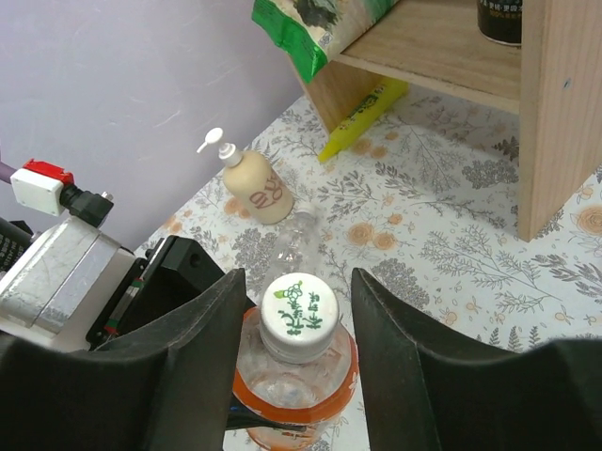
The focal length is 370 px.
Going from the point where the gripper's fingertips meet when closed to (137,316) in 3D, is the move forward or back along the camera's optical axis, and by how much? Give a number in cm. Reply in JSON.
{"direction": "forward", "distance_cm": 4.0}

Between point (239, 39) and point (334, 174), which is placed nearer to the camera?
point (334, 174)

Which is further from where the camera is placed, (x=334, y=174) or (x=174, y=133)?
(x=174, y=133)

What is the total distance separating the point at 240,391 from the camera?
0.167m

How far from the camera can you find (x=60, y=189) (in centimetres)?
15.7

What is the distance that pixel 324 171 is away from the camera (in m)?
0.663

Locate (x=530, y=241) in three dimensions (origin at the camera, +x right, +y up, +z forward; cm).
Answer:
(27.7, -1.5, 44.4)

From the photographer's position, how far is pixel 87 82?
61.4 centimetres

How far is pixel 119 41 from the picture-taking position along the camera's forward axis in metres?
0.612

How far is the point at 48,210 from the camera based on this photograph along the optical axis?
6.27 inches

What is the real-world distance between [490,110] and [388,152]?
0.550 feet

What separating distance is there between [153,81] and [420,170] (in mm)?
500

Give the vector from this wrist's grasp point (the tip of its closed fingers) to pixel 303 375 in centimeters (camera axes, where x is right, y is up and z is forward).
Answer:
(0.2, -4.3, 0.9)

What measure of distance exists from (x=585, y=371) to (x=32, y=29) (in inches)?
28.87

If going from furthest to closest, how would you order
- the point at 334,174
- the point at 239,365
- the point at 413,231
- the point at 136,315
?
the point at 334,174 > the point at 413,231 > the point at 136,315 > the point at 239,365

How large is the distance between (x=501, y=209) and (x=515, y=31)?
0.764 feet

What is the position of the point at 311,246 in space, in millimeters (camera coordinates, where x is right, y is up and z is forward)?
(17, -27, 584)

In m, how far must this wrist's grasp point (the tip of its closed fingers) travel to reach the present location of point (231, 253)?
0.520

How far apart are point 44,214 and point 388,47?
656 millimetres

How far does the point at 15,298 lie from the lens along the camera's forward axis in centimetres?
12.8

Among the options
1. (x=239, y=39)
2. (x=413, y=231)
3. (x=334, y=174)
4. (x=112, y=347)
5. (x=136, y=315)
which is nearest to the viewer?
(x=112, y=347)

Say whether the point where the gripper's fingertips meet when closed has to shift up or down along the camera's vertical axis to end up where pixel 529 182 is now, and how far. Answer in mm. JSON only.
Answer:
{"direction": "up", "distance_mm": 65}

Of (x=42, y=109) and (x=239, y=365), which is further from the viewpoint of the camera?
(x=42, y=109)

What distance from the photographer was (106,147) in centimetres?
68.3

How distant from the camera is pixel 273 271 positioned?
591 millimetres

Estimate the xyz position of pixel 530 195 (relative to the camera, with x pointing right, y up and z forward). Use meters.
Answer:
(0.233, 0.034, 0.374)

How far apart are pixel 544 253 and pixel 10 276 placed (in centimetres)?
49.2
